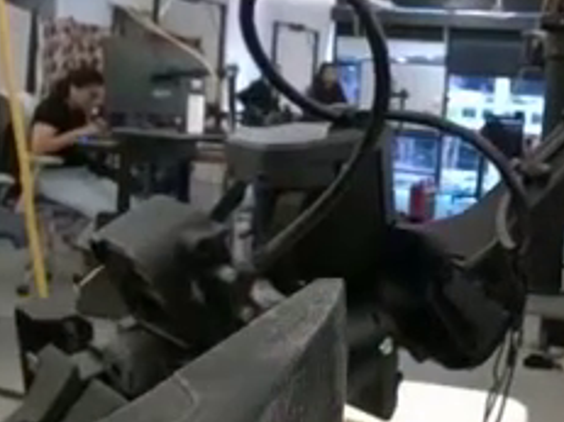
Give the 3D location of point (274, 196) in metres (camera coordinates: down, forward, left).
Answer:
(-0.007, 0.370, 0.002)

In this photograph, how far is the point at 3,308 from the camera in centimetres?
427.9

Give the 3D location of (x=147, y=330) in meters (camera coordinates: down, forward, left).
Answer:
(0.050, 0.349, 0.054)

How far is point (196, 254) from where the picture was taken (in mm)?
333

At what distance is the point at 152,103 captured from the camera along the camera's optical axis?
460.5cm

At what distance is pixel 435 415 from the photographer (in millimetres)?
1517

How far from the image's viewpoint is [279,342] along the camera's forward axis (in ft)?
0.285

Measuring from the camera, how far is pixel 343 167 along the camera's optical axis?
35.3 centimetres

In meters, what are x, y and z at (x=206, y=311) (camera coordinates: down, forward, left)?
(0.040, 0.330, 0.028)

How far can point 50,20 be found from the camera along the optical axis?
6032mm

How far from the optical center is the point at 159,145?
4458 mm

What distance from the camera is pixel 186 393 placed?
0.076m
